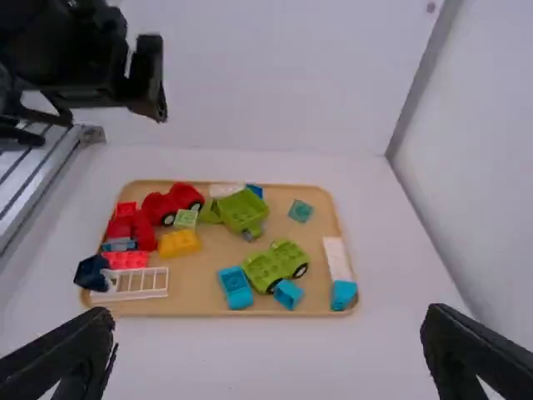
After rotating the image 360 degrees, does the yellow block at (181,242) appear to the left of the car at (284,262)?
Yes

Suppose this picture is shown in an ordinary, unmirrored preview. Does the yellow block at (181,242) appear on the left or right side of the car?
Left

